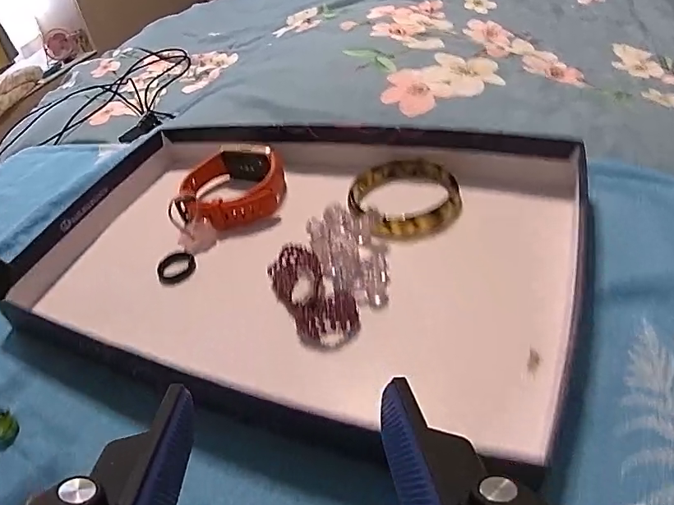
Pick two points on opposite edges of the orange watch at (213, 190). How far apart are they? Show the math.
Real size ≈ 6.9 cm
Edge pixels: (171, 201), (283, 174)
Size in the image = √((283 − 171)² + (201 − 174)²) = 115 px
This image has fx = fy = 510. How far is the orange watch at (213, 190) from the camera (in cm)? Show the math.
Depth = focal length × real size / size in the image = 510 × 6.9 / 115 = 30.6 cm
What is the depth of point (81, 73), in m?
1.085
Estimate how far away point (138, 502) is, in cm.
7.8
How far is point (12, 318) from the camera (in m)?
0.264
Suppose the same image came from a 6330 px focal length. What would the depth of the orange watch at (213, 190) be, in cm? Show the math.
Depth = focal length × real size / size in the image = 6330 × 6.9 / 115 = 379.8 cm
